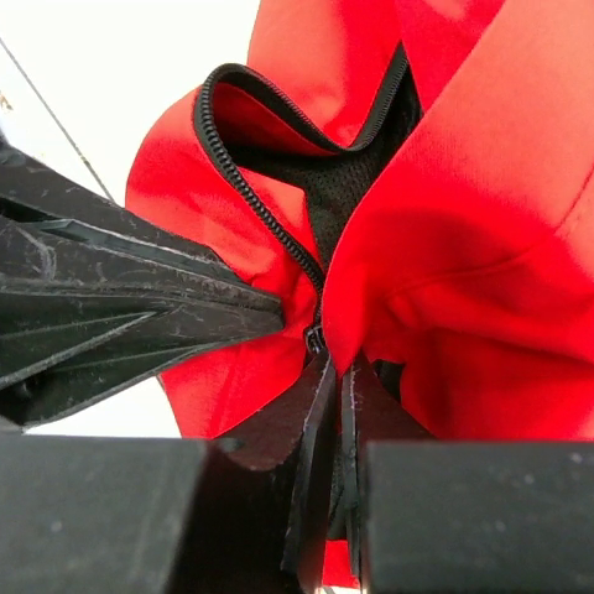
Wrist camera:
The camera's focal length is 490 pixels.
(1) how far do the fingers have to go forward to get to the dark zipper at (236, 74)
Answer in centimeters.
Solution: 6.3 centimeters
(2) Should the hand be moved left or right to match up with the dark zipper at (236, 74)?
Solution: left
